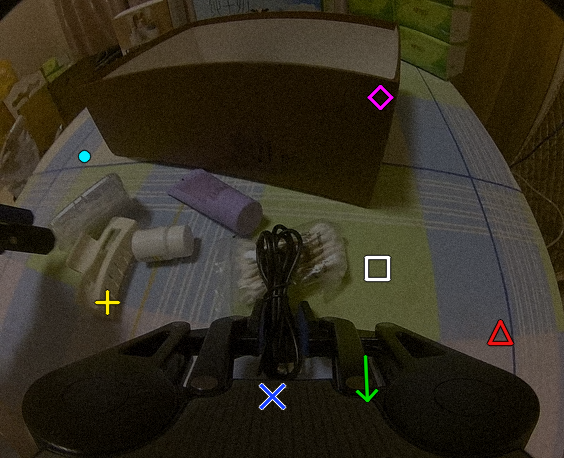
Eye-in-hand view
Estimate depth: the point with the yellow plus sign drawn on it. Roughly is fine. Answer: 7 inches.
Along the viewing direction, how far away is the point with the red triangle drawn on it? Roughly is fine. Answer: 6 inches.
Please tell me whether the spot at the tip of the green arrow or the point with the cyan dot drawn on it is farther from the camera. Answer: The point with the cyan dot drawn on it.
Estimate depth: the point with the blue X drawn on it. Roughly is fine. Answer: 2 inches.
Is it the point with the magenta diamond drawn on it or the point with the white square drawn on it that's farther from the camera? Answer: The point with the white square drawn on it.
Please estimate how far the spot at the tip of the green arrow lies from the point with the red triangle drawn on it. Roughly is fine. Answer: 7 inches.
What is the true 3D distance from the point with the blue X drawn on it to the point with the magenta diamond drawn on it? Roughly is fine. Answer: 6 inches.
